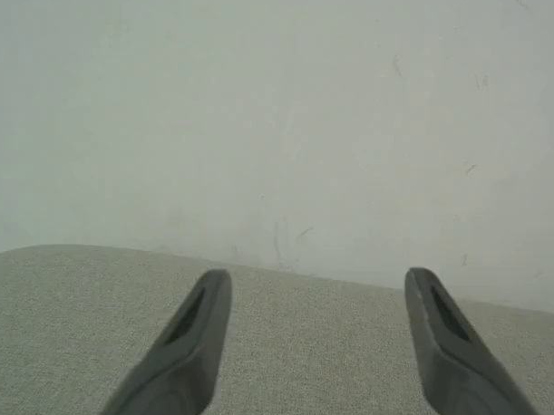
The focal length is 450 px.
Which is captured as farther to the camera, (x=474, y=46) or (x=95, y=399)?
(x=474, y=46)

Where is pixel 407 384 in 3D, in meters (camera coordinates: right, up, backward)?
(0.094, -0.129, -0.312)

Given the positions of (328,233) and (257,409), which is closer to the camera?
(257,409)

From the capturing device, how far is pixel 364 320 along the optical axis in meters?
0.394

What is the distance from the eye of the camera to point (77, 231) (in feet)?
2.213

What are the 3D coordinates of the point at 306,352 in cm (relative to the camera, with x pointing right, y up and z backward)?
(2.2, -11.3, -34.2)

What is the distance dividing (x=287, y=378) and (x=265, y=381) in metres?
0.016

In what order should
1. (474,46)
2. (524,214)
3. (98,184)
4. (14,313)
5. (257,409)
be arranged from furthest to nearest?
(98,184)
(524,214)
(474,46)
(14,313)
(257,409)

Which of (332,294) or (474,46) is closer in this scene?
(332,294)

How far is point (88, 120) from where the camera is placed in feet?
2.004

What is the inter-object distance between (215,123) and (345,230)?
0.719 feet

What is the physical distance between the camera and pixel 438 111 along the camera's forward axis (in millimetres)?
526

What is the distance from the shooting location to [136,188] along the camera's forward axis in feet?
2.079

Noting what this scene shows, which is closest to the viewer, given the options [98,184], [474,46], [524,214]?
[474,46]

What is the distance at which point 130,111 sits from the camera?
596 mm

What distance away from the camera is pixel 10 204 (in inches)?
26.69

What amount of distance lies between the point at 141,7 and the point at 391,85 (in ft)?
1.002

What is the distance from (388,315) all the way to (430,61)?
30.0cm

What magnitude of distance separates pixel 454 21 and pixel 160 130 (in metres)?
0.381

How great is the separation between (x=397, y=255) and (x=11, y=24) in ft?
1.859

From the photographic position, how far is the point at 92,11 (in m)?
0.558

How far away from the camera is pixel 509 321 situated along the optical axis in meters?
0.414

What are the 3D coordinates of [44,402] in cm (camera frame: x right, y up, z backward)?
(-14.3, -12.1, -28.9)
